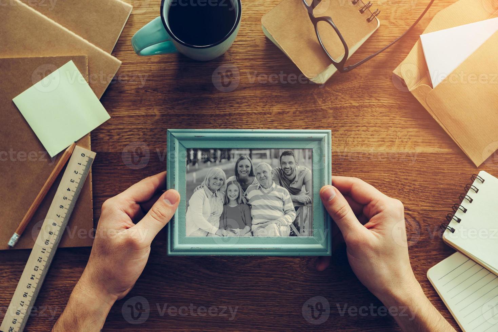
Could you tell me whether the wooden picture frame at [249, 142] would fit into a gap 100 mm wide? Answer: No
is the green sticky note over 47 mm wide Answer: Yes
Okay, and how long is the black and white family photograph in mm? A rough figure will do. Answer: 126
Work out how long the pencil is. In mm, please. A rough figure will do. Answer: 137
